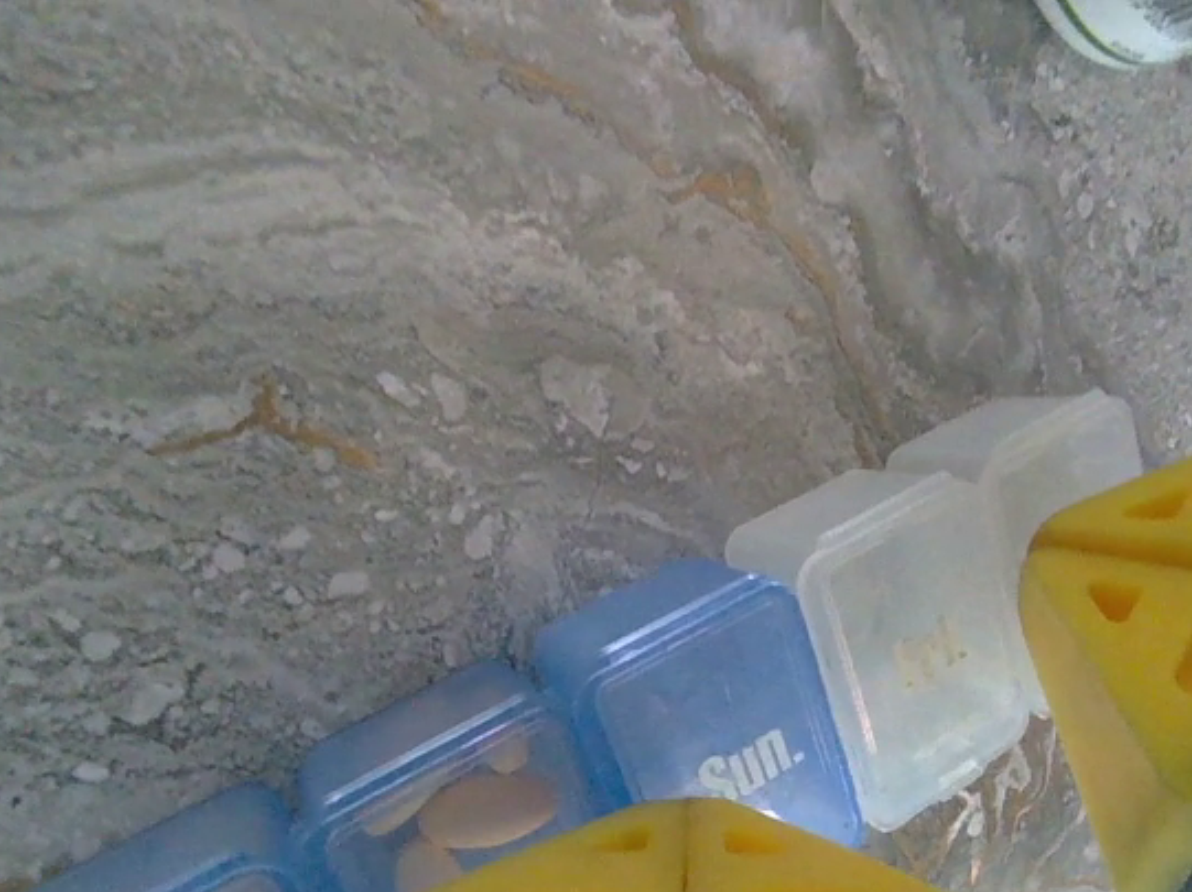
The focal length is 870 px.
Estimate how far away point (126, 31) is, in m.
0.081
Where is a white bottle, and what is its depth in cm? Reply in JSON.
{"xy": [1111, 27], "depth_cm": 12.2}
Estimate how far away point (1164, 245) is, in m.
0.149
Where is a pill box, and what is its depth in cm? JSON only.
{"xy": [686, 677], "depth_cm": 9.2}
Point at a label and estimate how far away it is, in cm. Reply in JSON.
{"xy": [734, 776], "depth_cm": 9.6}
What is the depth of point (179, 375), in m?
0.087
